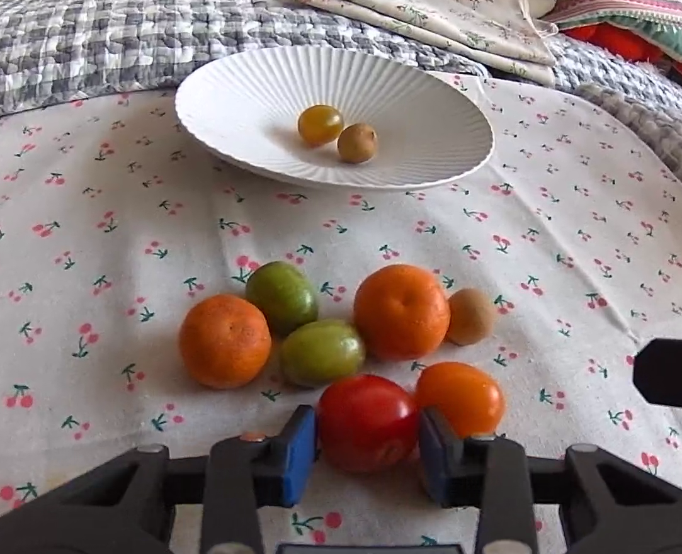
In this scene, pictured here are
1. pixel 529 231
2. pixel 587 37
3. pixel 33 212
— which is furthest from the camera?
pixel 587 37

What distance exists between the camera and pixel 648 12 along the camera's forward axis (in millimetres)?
520

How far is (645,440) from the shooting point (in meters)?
0.19

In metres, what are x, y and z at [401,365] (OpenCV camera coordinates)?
(0.027, 0.039, 0.205)

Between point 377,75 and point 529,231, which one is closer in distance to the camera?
point 529,231

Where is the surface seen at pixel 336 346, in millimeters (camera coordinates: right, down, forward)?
(-2, 27, 184)

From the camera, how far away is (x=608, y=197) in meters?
0.34

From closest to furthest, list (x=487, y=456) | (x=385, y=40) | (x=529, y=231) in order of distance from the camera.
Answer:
(x=487, y=456) < (x=529, y=231) < (x=385, y=40)

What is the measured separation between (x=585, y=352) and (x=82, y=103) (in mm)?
408

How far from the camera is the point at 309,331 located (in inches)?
7.36

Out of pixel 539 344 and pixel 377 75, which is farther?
pixel 377 75

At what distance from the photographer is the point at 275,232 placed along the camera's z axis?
0.26m

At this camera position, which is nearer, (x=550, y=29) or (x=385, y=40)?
(x=385, y=40)

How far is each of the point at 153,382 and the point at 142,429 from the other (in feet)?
0.07

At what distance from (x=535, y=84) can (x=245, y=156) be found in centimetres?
37.8

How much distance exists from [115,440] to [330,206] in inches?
7.14

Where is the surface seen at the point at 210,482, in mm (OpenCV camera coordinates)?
(-25, 38, 80)

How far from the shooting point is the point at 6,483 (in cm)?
13.6

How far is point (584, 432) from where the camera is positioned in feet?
0.62

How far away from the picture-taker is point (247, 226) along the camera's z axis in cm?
25.5

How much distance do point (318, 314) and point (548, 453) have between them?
124 millimetres

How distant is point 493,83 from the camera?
0.43 m

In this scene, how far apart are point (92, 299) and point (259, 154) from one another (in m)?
0.13
